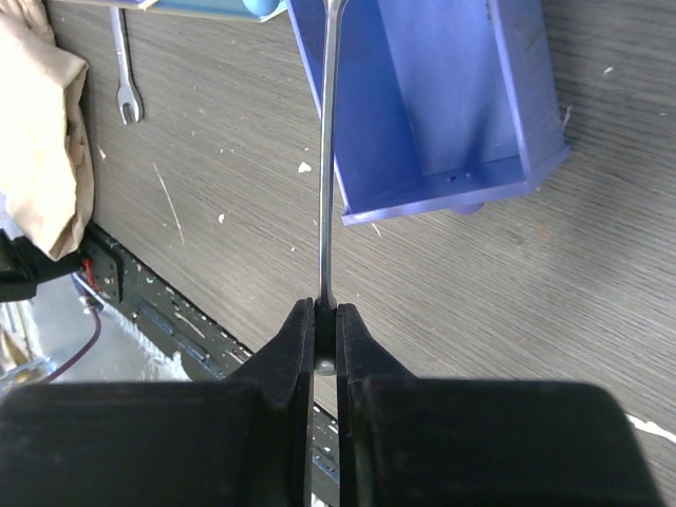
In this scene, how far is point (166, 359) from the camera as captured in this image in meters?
0.503

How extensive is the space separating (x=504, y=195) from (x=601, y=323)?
0.112 meters

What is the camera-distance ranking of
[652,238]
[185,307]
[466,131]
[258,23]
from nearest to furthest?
[652,238] < [466,131] < [258,23] < [185,307]

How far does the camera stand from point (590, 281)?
19.4 centimetres

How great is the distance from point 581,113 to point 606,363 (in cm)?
12.0

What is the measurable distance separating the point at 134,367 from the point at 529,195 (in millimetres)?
560

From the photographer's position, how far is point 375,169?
7.36 inches

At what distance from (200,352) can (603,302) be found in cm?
38.1

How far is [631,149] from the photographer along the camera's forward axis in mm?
168

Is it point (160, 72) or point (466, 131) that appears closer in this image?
point (466, 131)

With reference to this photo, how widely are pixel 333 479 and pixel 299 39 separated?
356 mm

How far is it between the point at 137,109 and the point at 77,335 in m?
0.490

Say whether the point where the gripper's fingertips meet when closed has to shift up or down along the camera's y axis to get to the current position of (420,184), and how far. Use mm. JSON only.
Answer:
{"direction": "up", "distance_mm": 53}

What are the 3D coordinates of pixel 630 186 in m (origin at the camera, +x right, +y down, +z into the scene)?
(0.125, -0.030, 0.173)

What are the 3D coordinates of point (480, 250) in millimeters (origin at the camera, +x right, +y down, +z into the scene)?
(79, -4, 222)

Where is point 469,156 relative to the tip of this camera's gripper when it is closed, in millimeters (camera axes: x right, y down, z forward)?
(71, -69, 58)

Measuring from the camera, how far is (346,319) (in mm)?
118

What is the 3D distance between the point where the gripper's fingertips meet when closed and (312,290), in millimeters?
163

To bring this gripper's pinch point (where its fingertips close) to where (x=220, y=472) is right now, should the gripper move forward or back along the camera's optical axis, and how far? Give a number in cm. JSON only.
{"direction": "back", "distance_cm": 11.4}

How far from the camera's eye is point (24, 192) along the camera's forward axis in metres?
0.486

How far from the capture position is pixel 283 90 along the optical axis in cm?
26.4

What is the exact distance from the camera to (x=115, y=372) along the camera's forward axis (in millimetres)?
630

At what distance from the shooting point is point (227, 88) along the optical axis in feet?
0.962

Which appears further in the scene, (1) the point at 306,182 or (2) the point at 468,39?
(1) the point at 306,182

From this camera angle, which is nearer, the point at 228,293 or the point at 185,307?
the point at 228,293

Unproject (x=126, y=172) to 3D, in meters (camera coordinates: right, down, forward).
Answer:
(-0.209, -0.087, 0.417)

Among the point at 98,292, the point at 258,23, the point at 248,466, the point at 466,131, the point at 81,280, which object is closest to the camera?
the point at 248,466
